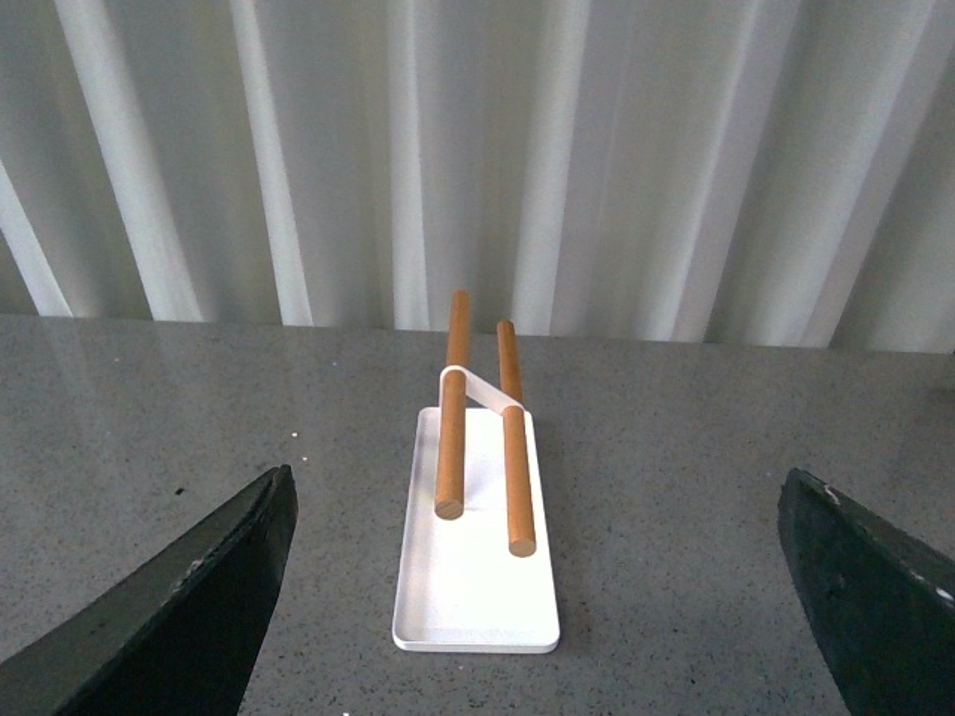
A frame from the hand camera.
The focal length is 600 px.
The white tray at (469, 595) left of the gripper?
yes

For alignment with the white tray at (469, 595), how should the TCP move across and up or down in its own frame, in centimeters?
1 left / 26 down

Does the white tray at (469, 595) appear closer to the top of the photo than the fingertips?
no

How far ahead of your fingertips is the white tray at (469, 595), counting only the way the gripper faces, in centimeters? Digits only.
19

